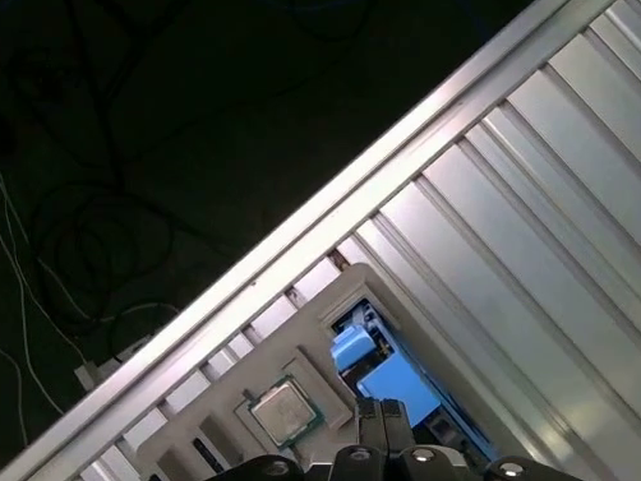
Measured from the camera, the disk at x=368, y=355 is 195 mm away.
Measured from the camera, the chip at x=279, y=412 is 333 mm away.
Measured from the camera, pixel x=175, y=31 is 1213 mm away.
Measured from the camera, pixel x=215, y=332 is 358 mm away.
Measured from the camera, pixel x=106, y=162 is 1228 mm away.
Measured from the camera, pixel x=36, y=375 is 1246 mm away.
